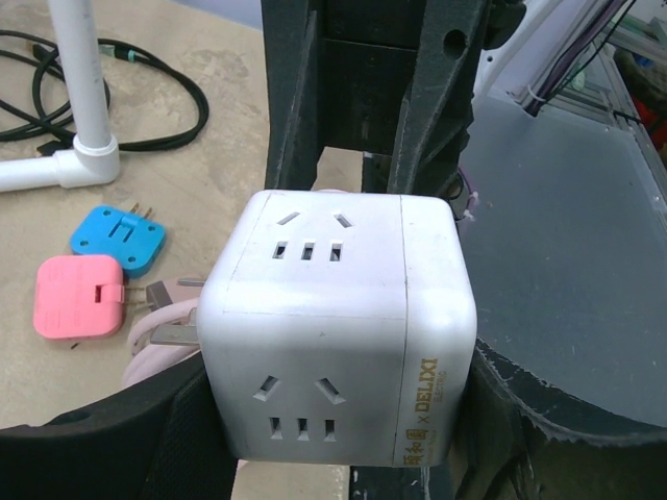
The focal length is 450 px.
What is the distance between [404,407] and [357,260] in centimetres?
3.4

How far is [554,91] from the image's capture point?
0.723m

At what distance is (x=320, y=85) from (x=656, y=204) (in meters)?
0.769

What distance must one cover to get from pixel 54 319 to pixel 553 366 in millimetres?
470

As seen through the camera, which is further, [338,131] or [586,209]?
[586,209]

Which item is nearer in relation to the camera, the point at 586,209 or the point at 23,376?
the point at 23,376

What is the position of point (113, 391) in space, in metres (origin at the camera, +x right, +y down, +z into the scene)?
(-0.165, 0.107, 0.352)

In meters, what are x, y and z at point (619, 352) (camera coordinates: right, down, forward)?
(0.344, 0.124, 0.503)

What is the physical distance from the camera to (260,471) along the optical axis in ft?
1.138

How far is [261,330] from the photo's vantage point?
9.0cm

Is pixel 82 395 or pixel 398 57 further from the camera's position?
pixel 82 395

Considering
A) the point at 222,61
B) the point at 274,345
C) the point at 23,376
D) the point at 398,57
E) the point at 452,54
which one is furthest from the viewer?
the point at 222,61

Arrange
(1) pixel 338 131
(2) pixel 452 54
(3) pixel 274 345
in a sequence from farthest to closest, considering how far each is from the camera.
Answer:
(1) pixel 338 131 → (2) pixel 452 54 → (3) pixel 274 345

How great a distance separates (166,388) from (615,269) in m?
0.655

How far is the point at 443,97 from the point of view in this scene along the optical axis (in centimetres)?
14.6

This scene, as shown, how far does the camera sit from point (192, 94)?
54.7cm

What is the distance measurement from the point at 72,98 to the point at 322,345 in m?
0.372

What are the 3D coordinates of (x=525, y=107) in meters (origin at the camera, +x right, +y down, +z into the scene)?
(0.336, -0.248, 0.752)

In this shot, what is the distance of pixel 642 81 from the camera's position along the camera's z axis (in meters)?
1.342

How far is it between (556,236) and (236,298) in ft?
1.950

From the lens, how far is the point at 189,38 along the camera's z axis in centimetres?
61.1

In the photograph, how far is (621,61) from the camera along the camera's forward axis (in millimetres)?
1257

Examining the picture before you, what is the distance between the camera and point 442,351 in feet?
0.287
